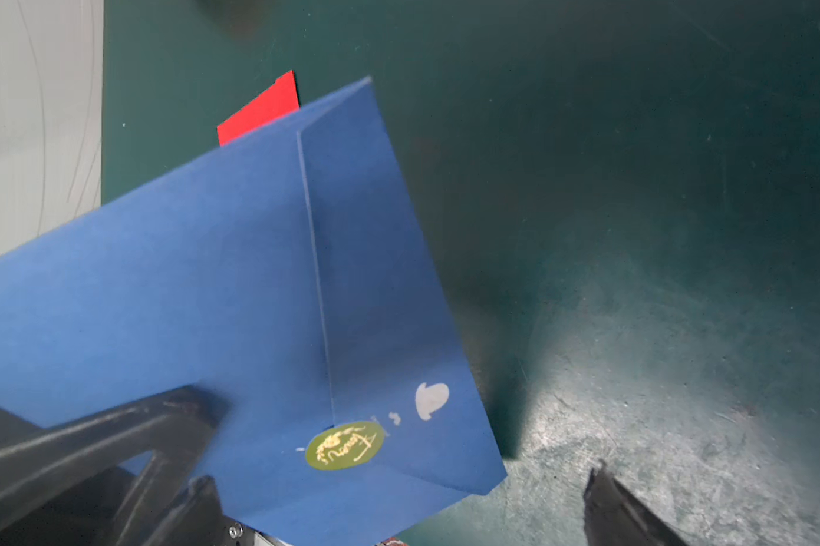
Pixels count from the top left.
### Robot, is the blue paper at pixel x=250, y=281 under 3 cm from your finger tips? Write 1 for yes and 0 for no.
0

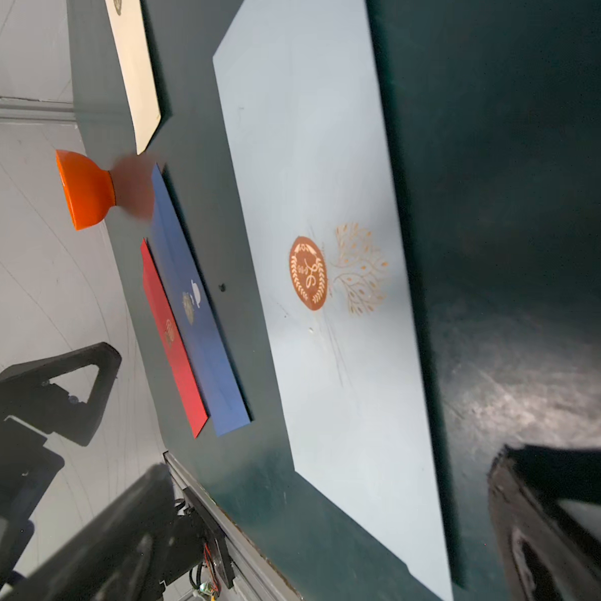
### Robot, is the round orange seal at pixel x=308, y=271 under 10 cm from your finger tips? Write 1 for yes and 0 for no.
1

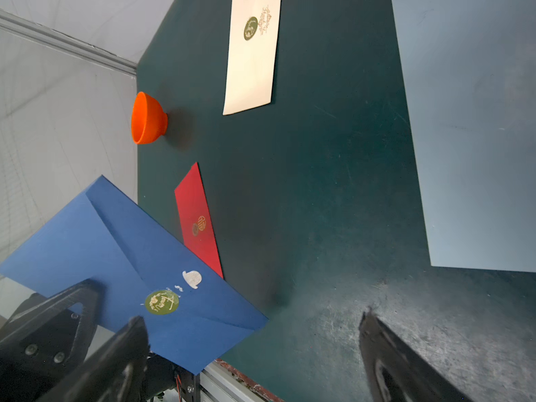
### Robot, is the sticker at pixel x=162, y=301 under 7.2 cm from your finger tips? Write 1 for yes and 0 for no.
0

